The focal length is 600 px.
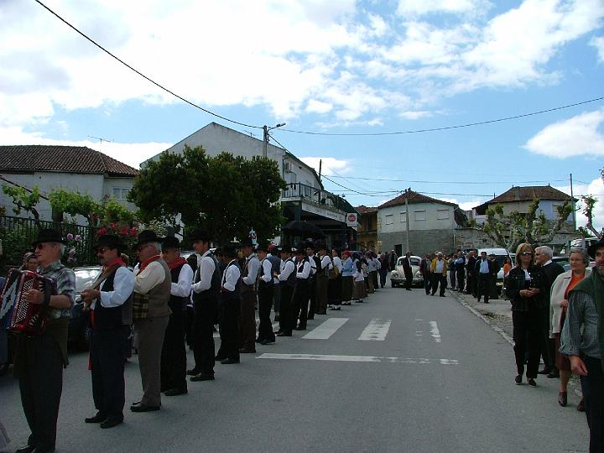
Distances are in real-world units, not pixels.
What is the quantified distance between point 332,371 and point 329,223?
133 ft

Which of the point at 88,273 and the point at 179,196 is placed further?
the point at 179,196

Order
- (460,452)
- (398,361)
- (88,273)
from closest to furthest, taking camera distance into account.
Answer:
(460,452) → (398,361) → (88,273)

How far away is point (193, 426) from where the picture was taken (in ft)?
19.1

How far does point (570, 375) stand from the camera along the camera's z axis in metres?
7.50

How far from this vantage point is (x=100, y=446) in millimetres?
5195

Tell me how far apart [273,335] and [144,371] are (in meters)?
5.19

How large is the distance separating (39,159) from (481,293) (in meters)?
38.9

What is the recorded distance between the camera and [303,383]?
25.6 ft

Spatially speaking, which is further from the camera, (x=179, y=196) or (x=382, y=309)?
(x=179, y=196)

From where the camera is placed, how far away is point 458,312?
18125mm

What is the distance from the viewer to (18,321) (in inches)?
185

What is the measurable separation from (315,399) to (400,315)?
402 inches

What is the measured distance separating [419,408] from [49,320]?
3950mm

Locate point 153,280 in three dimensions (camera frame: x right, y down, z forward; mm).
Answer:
(-1520, 552, 6121)

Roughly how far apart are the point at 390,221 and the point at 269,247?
56.6 m

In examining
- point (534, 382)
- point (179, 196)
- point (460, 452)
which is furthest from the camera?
point (179, 196)

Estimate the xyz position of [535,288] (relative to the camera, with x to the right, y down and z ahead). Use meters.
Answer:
(3.01, 0.80, 7.72)

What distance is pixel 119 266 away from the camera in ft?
18.8

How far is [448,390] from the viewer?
7.52 metres

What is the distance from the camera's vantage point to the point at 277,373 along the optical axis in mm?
8469

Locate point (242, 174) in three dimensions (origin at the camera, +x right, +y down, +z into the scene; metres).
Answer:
(-2.82, -2.46, 28.16)

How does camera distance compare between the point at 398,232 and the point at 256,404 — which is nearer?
the point at 256,404
